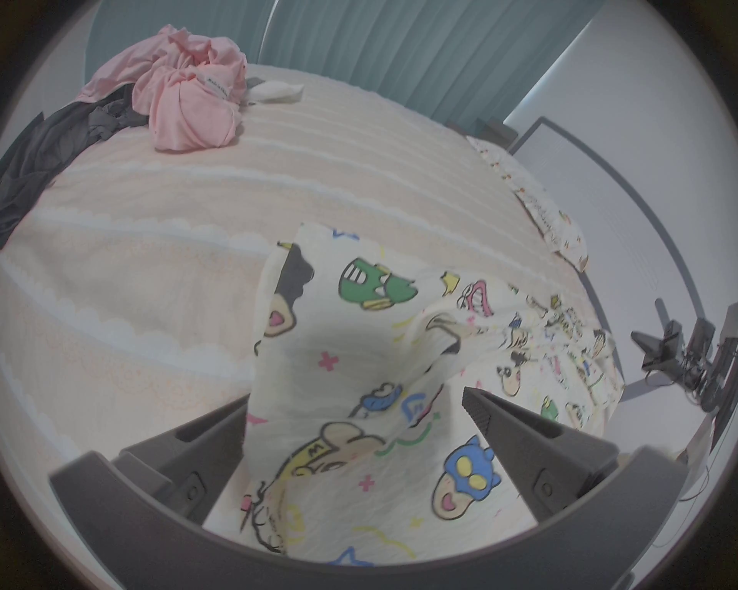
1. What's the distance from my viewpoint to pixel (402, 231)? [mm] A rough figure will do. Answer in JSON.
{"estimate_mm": 183}
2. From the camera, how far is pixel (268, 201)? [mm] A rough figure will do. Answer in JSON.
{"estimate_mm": 140}
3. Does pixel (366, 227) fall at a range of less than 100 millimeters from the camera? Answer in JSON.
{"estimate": false}
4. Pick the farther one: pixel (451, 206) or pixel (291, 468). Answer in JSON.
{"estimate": "pixel (451, 206)"}
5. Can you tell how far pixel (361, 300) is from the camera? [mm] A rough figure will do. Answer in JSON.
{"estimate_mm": 116}
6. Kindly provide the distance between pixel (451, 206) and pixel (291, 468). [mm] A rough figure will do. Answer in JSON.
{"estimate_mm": 320}
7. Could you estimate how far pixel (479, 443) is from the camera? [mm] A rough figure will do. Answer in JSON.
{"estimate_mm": 99}
